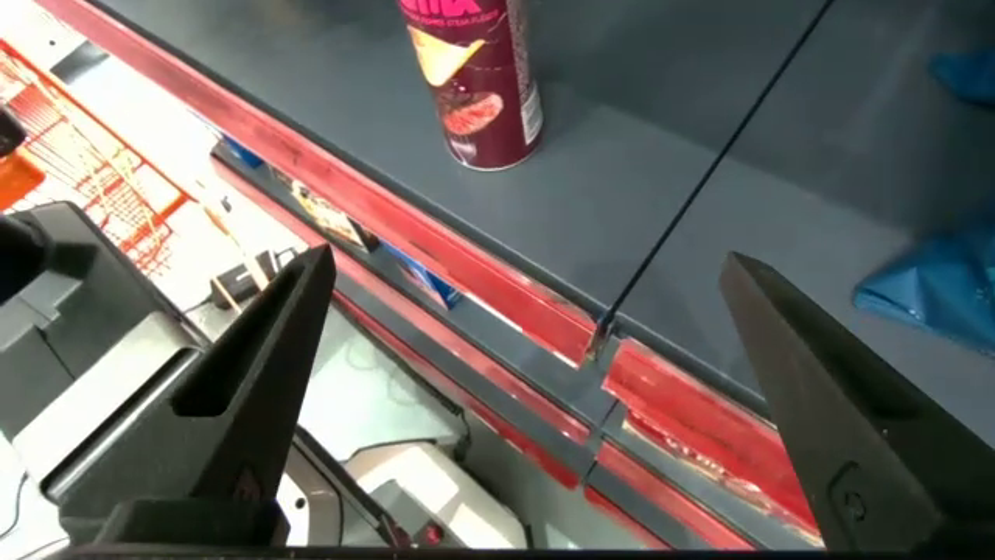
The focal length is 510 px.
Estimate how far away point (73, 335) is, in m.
0.406
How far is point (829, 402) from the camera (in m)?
0.083
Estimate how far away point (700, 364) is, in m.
0.258
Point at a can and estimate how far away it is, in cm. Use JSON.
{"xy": [468, 31], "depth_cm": 24.2}
